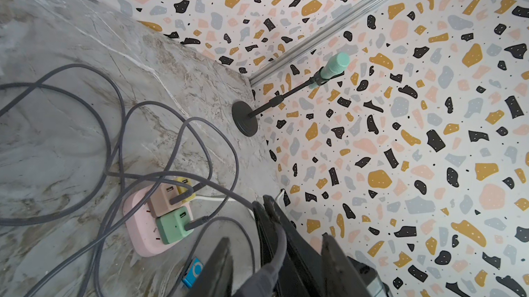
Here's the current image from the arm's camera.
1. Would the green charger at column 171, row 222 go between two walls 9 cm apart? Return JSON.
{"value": true}
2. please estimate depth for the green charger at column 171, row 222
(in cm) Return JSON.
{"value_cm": 34.8}
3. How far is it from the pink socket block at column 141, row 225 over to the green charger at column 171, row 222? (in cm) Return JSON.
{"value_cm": 4.4}
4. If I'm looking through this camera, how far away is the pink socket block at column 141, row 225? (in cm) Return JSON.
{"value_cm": 34.7}
